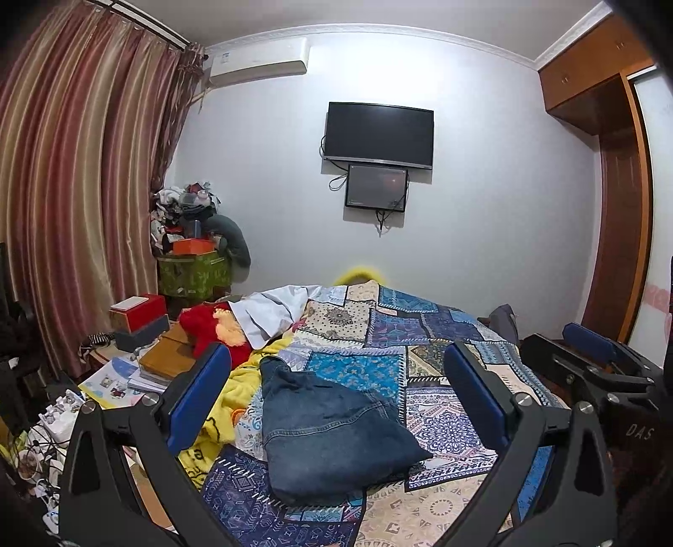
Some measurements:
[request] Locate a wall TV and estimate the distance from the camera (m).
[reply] (x=379, y=131), 1.55 metres
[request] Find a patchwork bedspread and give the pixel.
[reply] (x=421, y=337)
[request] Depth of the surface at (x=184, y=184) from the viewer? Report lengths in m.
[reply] 1.87 metres.
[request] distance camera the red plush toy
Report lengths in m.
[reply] 0.68 metres.
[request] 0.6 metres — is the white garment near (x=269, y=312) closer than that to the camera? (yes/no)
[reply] No.
